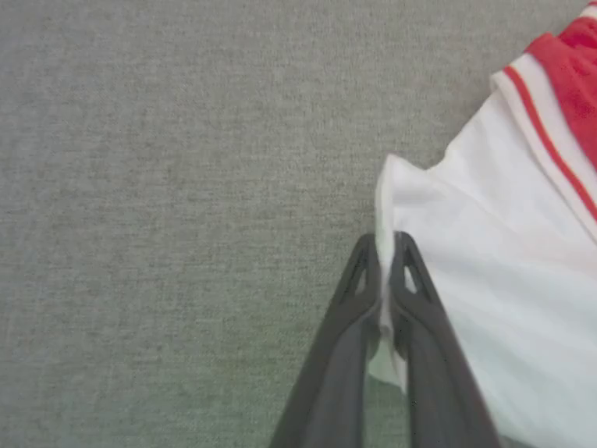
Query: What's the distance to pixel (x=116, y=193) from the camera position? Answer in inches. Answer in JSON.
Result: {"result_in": 5.7}
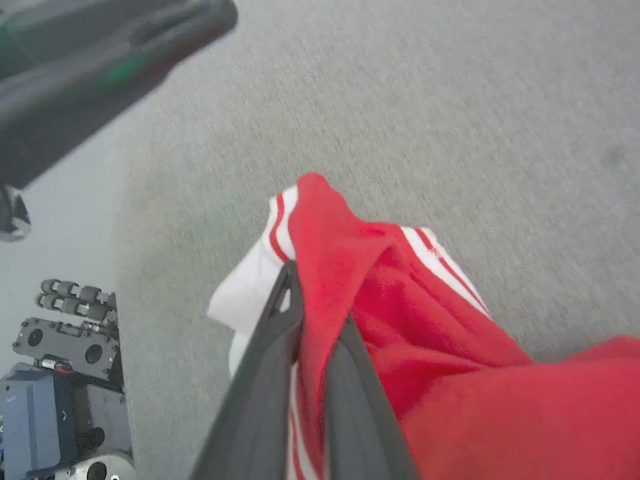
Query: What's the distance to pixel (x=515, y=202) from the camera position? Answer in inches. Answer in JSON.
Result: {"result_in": 6.2}
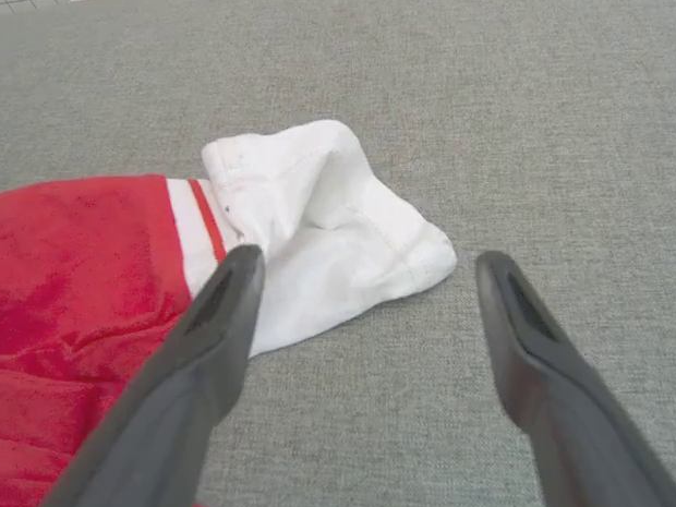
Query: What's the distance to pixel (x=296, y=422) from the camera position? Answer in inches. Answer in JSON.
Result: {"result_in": 6.8}
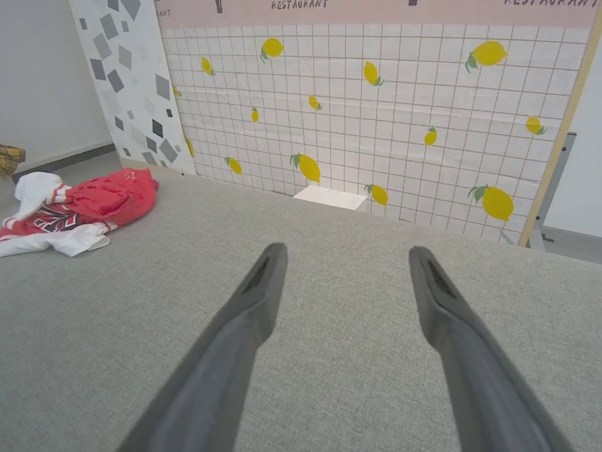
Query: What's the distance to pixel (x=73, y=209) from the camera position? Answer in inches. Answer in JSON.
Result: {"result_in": 16.0}
